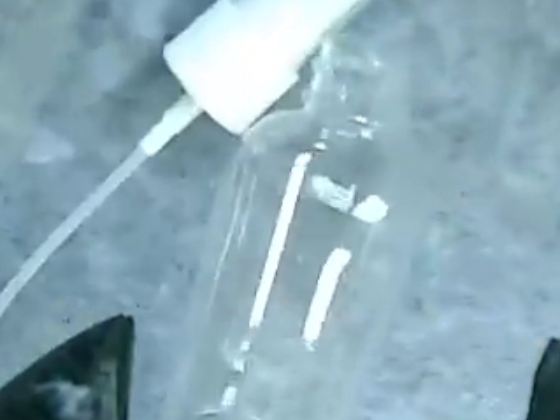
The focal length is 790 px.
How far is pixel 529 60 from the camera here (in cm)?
16.8

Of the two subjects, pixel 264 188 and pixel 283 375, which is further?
pixel 283 375

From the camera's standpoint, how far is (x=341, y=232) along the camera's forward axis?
7.33 inches

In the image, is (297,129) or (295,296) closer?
(297,129)

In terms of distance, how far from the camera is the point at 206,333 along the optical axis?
7.88 inches

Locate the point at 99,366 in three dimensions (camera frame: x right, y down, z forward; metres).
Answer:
(-0.025, 0.022, 0.110)

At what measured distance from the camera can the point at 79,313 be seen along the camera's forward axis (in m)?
0.20

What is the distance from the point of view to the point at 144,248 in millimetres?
188

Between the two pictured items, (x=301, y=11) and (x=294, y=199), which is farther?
(x=294, y=199)

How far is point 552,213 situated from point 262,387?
83mm

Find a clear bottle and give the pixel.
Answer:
[290,283]

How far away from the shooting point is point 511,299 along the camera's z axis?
0.647ft

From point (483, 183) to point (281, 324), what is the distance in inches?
2.33

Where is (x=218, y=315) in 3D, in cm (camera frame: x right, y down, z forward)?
(-1.5, 2.6, 19.7)

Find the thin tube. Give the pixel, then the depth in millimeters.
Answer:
(44, 257), 188 millimeters

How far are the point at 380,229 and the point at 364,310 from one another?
2.3cm

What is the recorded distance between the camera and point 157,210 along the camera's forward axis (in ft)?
0.60

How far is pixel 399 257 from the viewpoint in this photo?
0.19 m

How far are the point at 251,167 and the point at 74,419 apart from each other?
0.09m
